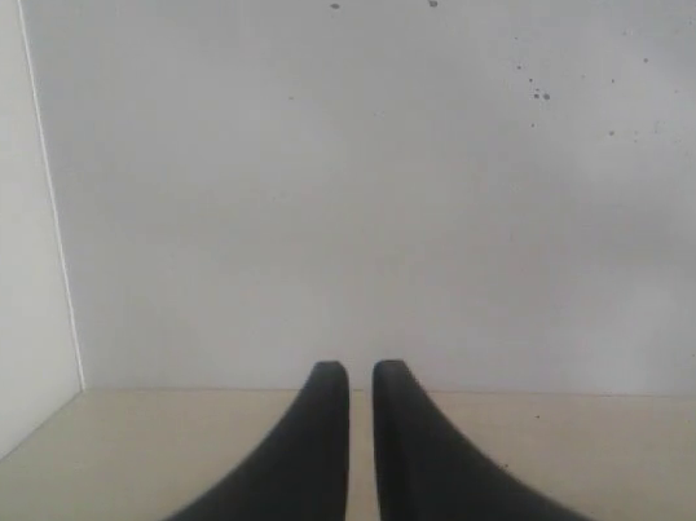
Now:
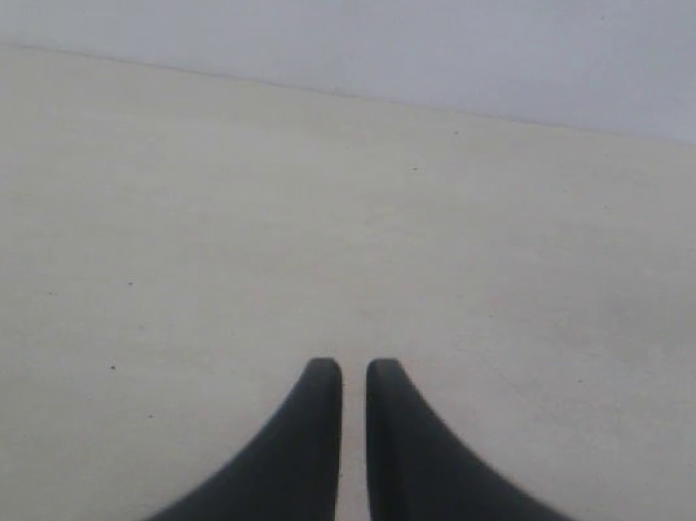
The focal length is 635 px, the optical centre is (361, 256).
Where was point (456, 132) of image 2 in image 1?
[523, 425]
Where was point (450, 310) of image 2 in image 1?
out of view
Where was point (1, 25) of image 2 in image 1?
[116, 374]
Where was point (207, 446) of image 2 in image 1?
out of view
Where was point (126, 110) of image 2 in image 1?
[221, 442]
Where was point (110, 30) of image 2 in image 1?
[206, 367]
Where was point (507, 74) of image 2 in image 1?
[561, 365]
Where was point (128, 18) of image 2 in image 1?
[222, 356]
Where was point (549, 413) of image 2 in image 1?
out of view
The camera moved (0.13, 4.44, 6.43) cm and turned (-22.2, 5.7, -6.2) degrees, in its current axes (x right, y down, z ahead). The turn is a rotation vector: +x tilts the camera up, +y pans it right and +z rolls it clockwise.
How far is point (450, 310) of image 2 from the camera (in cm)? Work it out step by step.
Match in image 1: out of view, so can't triangulate
Depth by eye ≈ 39.9 cm
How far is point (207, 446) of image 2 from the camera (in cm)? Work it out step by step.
Match in image 1: out of view, so can't triangulate
Depth by eye ≈ 29.6 cm
